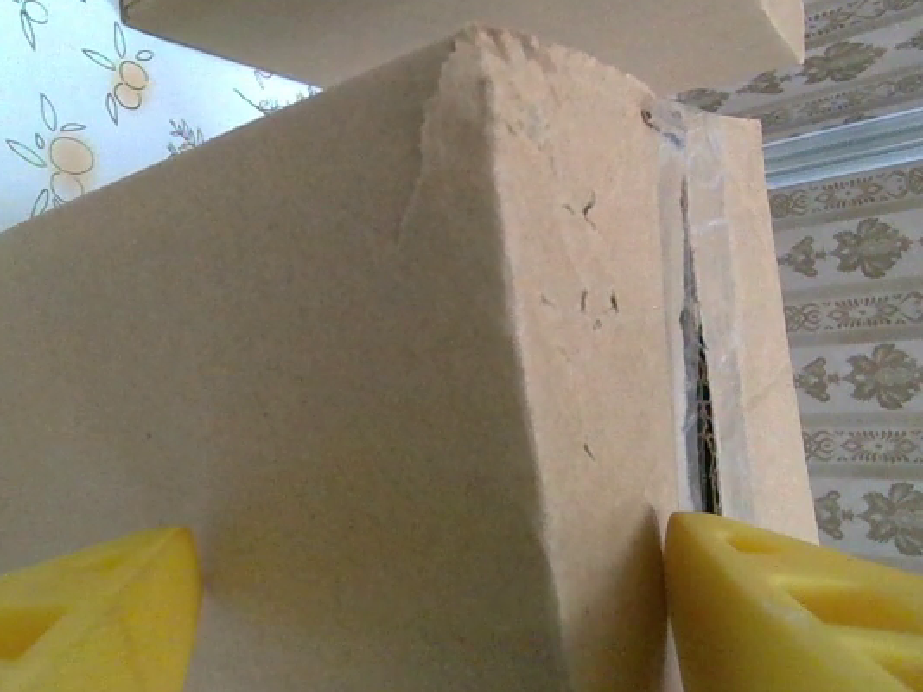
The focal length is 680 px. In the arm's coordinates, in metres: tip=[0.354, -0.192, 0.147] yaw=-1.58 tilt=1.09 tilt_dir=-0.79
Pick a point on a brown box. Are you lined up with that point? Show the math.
Brown box: pixel (360, 339)
Spot straight below the gripper: (423, 553)
Error right in the picture ≈ -0.023 m
Error up in the picture ≈ 0.026 m
Picture right, in the arm's axes = (cos(yaw), sin(yaw)) = (cos(-1.58), sin(-1.58)) = (-0.009, -1.000)
Picture up, in the arm's axes = (-sin(yaw), cos(yaw)) = (1.000, -0.009)
Move = error right × picture right + error up × picture up = -0.023 × (-0.009, -1.000) + 0.026 × (1.000, -0.009) = (0.026, 0.023) m
Goal = tip + move = (0.354, -0.192) + (0.026, 0.023) = (0.380, -0.169) m
Length of the move = √(0.026² + 0.023²) = 0.035 m
Lined up (within 0.02 m)? 0.035 ≥ 0.02, so no
